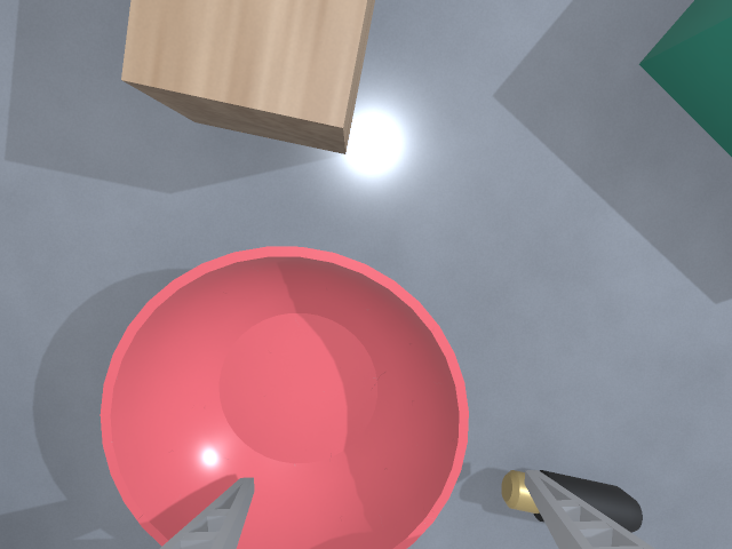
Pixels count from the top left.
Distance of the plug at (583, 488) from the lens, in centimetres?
17 centimetres from the camera.

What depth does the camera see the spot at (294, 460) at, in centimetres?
17 centimetres.

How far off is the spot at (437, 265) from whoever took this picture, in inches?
That's 6 inches.

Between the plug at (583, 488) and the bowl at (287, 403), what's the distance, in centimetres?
Roughly 12 centimetres.

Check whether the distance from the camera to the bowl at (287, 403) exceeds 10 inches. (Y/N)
N

